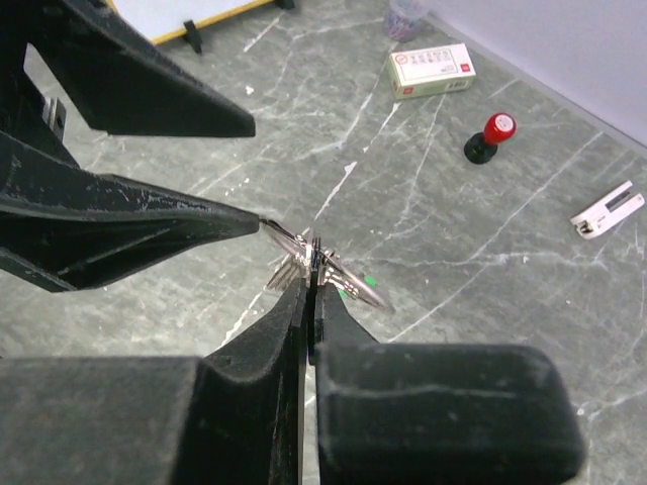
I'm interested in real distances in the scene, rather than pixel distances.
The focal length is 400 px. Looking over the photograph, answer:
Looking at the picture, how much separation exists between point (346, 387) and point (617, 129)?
745mm

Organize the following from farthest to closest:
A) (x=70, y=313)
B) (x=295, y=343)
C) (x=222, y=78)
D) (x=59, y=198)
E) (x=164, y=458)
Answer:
(x=222, y=78)
(x=70, y=313)
(x=59, y=198)
(x=295, y=343)
(x=164, y=458)

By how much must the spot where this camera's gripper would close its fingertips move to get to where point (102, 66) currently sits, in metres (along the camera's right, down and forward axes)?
(-0.086, -0.085, 0.004)

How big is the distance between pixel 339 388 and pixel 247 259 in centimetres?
46.4

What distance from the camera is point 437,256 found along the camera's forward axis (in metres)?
0.513

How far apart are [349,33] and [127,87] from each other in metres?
0.505

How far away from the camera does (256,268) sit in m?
0.483

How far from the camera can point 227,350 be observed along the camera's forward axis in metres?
0.081

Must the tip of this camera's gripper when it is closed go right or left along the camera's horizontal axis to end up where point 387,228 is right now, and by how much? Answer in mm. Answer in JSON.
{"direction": "right", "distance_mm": 76}

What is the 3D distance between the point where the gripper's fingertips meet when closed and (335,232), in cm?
35.8

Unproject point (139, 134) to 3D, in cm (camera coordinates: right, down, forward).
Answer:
(-9.5, -5.2, 19.4)

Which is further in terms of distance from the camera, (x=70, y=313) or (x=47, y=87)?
(x=47, y=87)

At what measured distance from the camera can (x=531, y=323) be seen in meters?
0.502

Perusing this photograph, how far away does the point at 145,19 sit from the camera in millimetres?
513

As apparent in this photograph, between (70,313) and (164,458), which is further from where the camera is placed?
(70,313)

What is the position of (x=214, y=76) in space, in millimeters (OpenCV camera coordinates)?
(-161, -227, 549)

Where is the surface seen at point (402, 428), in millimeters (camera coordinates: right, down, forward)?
(6, 15, 30)

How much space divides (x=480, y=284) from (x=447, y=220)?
9.3 cm

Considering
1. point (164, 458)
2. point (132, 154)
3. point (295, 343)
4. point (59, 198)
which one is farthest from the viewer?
point (132, 154)

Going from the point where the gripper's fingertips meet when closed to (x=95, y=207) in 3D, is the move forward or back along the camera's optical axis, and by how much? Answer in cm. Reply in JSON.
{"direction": "back", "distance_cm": 2.8}

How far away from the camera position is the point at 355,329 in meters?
0.094

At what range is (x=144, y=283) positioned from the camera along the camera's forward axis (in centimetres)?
46.4

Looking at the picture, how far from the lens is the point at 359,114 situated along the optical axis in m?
0.557

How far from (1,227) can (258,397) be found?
0.134 metres

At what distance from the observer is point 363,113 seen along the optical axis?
558 mm

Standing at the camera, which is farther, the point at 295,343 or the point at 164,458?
the point at 295,343
